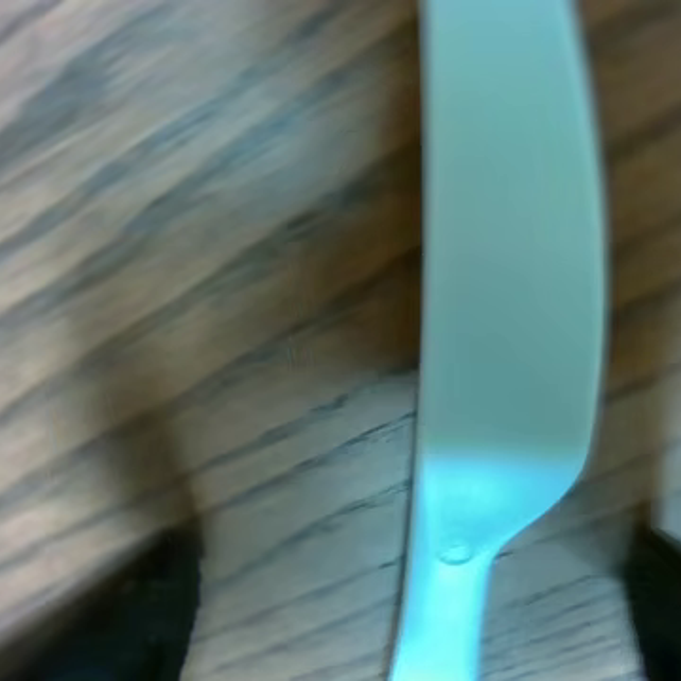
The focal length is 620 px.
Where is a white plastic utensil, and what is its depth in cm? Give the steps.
Pixel: (515, 224)
Edge pixels: (423, 337), (603, 346)
Span in the image = sqrt((603 - 423)^2 + (346 - 337)^2) = 180 px
Real span ≈ 2.0 cm
Distance = focal length * real span / span in the image = 620 * 2.0 / 180 = 6.9 cm
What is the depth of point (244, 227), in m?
0.075
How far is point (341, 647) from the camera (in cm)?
10.7
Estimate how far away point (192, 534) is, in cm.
9.6
